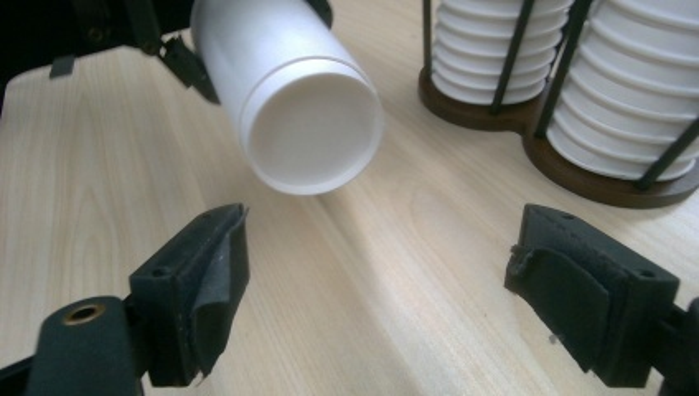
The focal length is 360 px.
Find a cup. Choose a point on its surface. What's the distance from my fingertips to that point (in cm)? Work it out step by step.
Where the fingertips would meet: pixel (377, 219), depth ~ 11.2 cm
Cup: pixel (289, 91), depth ~ 13.5 cm
Ahead = object depth - fingertip depth = 13.5 - 11.2 = 2.3 cm
Right of the fingertips ~ -3.1 cm
Down from the fingertips ~ -4.7 cm
Straight-line distance = sqrt(ahead**2 + right**2 + down**2) = sqrt(2.3**2 + (-3.1)**2 + (-4.7)**2) = 6.1 cm
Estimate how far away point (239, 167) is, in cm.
25.3
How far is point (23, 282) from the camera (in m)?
0.194
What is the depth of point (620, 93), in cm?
18.2
